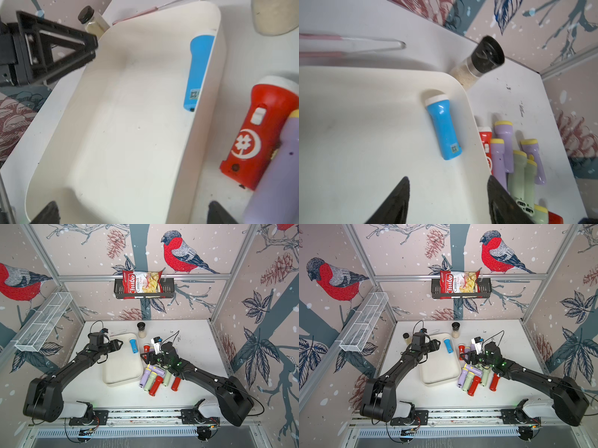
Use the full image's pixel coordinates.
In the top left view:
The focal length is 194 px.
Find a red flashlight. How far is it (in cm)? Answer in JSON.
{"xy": [258, 133], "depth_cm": 20.6}
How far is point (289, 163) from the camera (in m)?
0.180
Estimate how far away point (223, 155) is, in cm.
24.7
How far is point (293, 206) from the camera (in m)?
0.170
